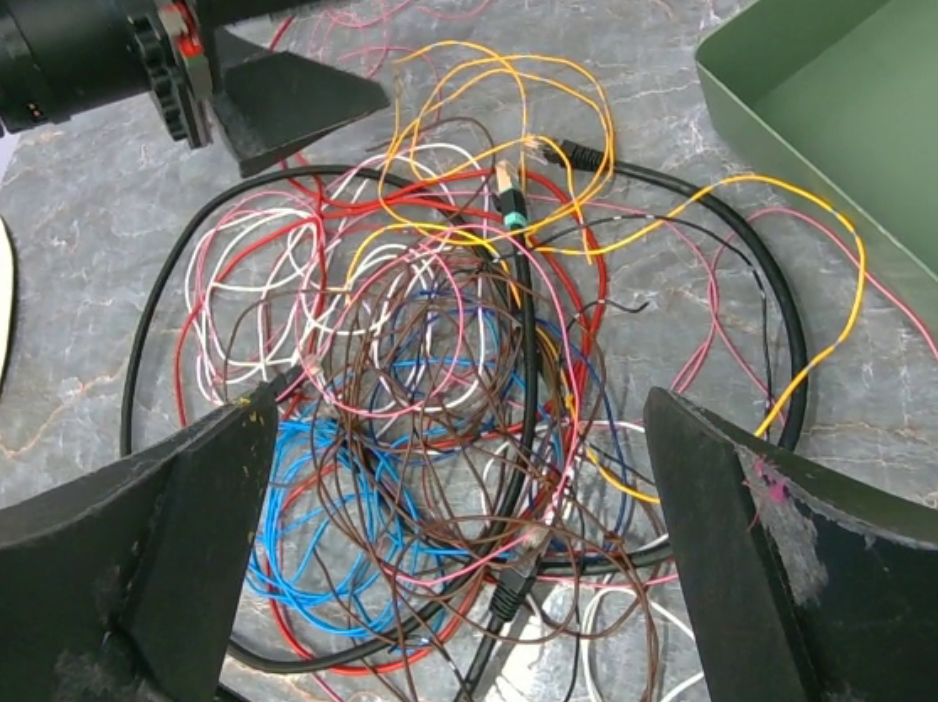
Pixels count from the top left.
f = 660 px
Which side should I shove the smooth green tray at pixel <859, 85> from, right or left, so it slides out of the frame across the closer side edge?
(a) left
(b) right
(a)

In a list sorted by increasing x-coordinate, would an object exactly at the image centre come before or after the black cylindrical motor housing?
(a) before
(b) after
(b)

In a list sorted by decreasing x-coordinate, would an object exactly at the image centre come before or after the smooth green tray at pixel <859, 85>?
(a) after
(b) before
(a)

If you were aiming the camera, would you swing it left or right to put the black cylindrical motor housing dead centre?
(a) right
(b) left
(b)

